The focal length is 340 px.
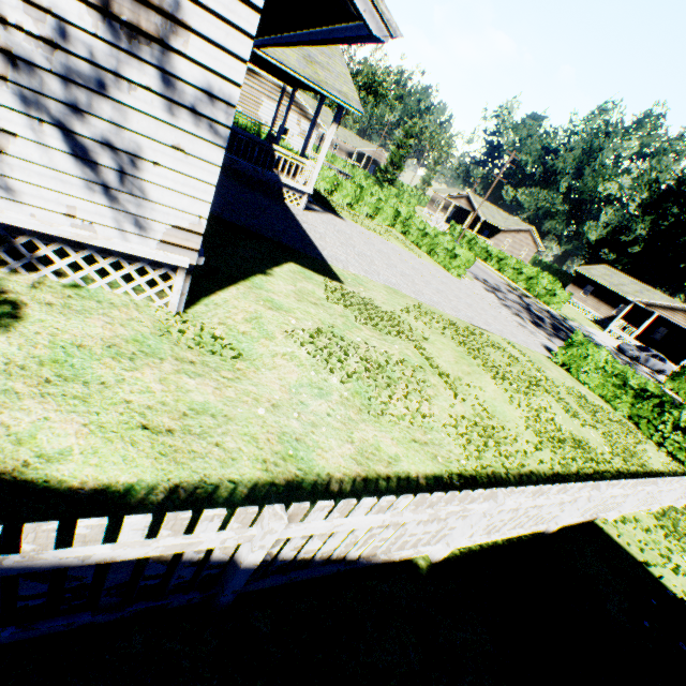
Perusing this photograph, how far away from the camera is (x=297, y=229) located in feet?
38.9

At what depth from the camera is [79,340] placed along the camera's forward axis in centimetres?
401

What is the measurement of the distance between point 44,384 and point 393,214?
31.8 m

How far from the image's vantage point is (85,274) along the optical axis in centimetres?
467

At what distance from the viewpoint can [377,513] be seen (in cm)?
273

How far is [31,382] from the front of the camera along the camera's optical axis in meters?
3.41

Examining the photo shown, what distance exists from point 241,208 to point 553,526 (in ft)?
34.7

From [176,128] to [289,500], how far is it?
173 inches

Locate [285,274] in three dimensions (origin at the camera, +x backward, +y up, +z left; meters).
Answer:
(-7.96, 1.58, 1.33)

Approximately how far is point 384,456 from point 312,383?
5.10ft

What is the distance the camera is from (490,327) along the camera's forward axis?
16422 mm

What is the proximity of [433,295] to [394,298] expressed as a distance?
532 centimetres

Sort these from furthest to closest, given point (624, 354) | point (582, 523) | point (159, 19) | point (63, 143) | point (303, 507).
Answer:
point (624, 354)
point (582, 523)
point (63, 143)
point (159, 19)
point (303, 507)

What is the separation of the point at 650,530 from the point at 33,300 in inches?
438

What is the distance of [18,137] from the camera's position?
3.58 metres

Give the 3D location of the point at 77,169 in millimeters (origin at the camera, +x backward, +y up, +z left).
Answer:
(-3904, 1970, 3020)

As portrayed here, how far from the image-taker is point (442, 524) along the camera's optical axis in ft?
11.4

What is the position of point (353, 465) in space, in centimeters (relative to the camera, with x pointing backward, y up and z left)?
(-461, -165, -14)

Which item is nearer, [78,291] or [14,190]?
[14,190]

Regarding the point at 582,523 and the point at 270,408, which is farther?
the point at 582,523

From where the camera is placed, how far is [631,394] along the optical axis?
51.7 feet

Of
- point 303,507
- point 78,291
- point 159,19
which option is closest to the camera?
point 303,507
